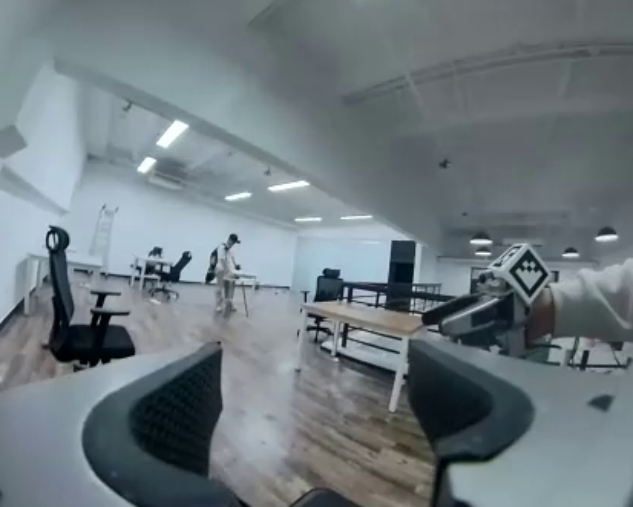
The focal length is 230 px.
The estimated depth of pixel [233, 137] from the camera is 73.0 in.
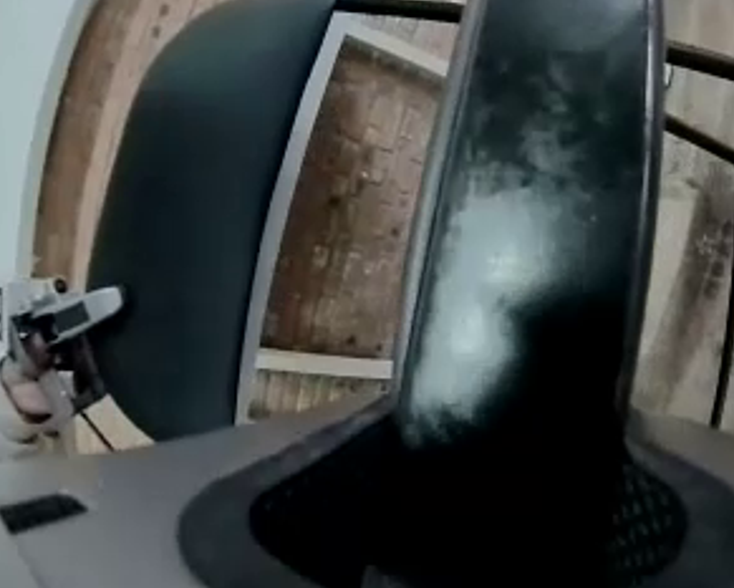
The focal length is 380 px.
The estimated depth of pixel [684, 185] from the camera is 22.9 in.
